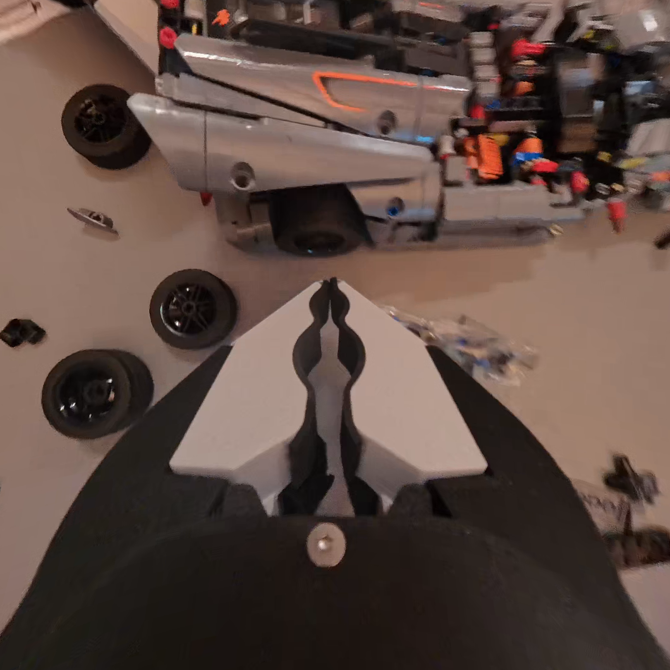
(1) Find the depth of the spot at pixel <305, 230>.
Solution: 5.6 inches
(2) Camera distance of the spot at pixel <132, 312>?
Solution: 7.3 inches
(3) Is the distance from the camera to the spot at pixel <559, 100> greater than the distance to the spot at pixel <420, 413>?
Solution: yes
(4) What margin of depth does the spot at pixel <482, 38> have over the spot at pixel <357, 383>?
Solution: 2.4 inches
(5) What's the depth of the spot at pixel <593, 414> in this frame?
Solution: 7.6 inches
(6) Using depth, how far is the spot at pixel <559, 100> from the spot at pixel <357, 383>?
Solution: 6.7 inches
